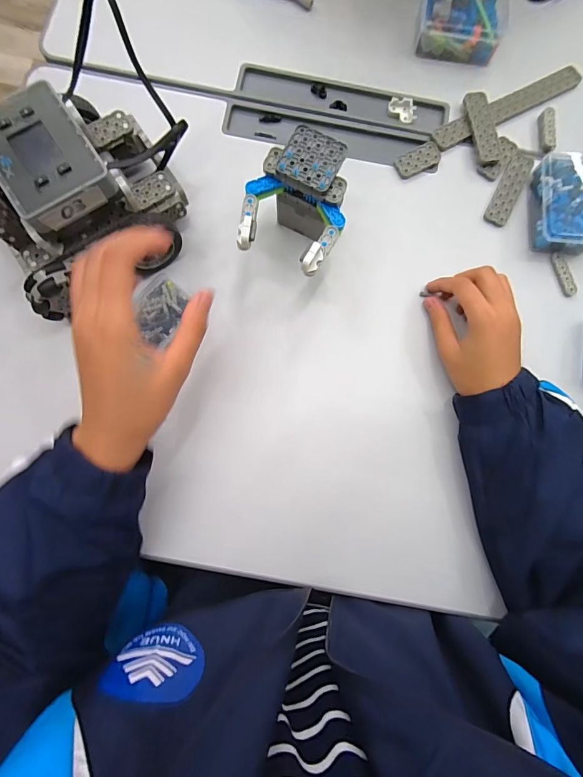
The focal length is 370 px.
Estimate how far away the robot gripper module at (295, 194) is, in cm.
35.2
